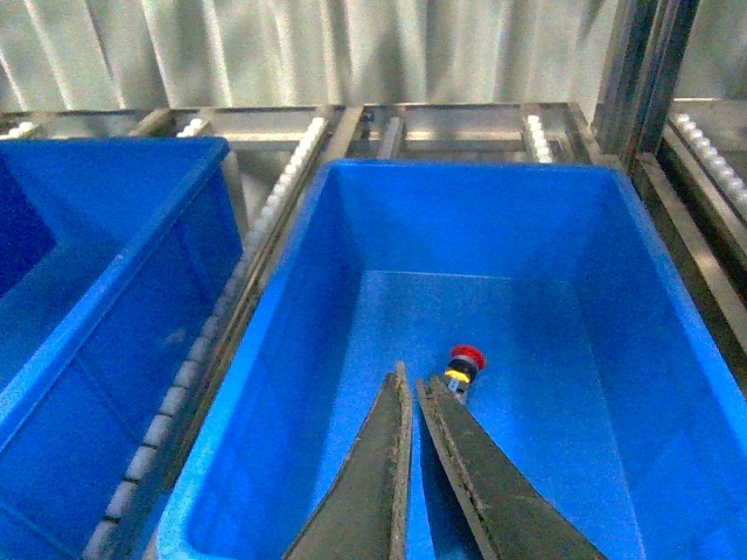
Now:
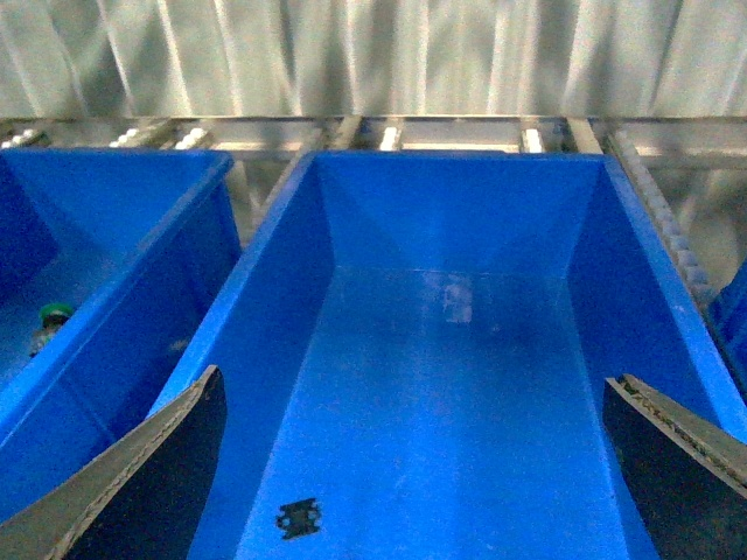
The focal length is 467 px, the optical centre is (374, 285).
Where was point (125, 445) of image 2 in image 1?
on the gripper
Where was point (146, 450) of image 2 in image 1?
on the gripper
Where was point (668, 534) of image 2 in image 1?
on the gripper
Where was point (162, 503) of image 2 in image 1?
on the gripper
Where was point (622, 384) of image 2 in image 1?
on the gripper
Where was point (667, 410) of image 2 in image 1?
on the gripper
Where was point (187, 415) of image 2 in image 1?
on the gripper
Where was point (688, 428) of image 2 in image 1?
on the gripper
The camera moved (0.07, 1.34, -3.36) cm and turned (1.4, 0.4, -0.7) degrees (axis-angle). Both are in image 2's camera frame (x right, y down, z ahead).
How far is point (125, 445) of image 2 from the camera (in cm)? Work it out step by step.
In image 1: it moves with the camera, so can't triangulate
Depth by eye ~ 7.6 cm
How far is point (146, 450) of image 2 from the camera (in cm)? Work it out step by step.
In image 1: it moves with the camera, so can't triangulate
Depth by eye ~ 7.5 cm
